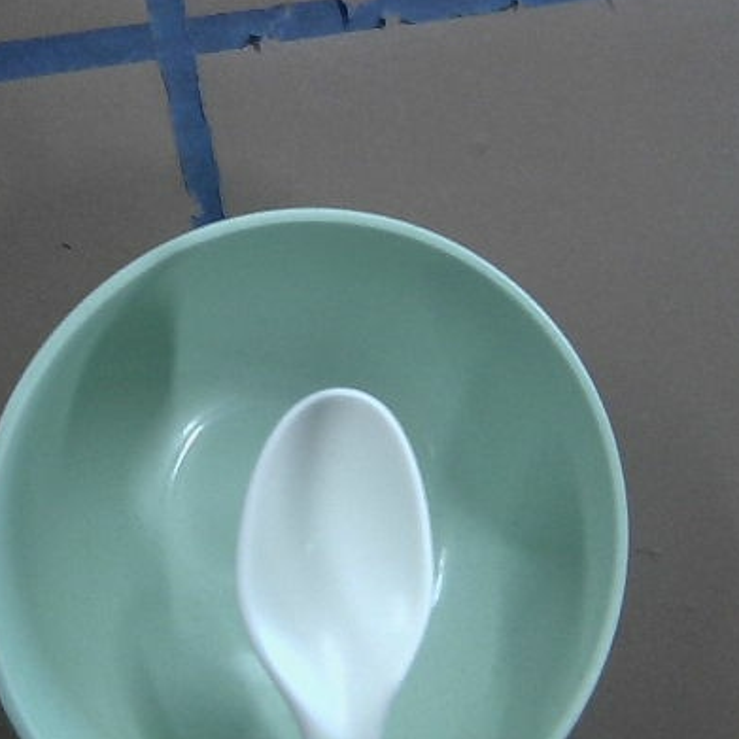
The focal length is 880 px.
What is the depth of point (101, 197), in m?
0.23
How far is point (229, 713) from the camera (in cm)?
21.5
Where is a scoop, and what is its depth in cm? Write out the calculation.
Pixel: (337, 556)
Edges: (239, 595), (435, 595)
Apparent size = 435 - 239 = 196 px
Physical size ≈ 3.8 cm
Depth = focal length × physical size / apparent size = 880 × 3.8 / 196 = 17.1 cm
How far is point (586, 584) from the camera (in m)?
0.20
